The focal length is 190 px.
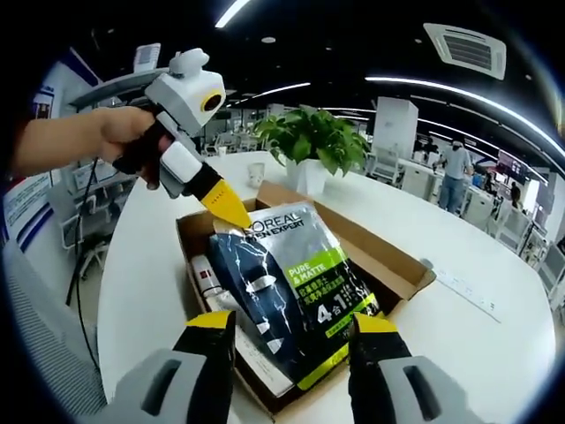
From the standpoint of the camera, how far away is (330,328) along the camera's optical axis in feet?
0.459

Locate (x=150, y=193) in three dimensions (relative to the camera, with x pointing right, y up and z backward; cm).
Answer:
(-59.1, 14.3, -61.1)

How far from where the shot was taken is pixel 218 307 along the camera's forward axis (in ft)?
0.519

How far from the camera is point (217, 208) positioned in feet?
0.464

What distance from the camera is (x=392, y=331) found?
7.5 centimetres

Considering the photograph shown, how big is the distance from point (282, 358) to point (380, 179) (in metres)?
3.326

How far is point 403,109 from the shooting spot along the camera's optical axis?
353.3 cm

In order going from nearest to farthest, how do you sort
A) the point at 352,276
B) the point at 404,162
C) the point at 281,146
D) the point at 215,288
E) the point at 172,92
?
the point at 172,92 → the point at 352,276 → the point at 215,288 → the point at 281,146 → the point at 404,162

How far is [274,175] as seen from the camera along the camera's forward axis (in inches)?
33.57

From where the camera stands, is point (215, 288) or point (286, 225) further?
point (215, 288)

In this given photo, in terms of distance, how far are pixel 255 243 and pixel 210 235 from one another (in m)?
0.185

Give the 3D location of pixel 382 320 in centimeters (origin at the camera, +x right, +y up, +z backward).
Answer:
(5.2, -5.3, -8.8)

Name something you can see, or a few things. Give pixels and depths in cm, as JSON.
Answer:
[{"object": "open cardboard shoe box", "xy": [388, 266], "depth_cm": 29.7}]

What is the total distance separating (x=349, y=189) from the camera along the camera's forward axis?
746mm

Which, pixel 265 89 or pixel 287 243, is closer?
pixel 287 243

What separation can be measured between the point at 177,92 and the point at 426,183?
10.483 feet

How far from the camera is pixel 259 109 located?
5448mm

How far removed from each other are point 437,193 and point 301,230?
3388 mm
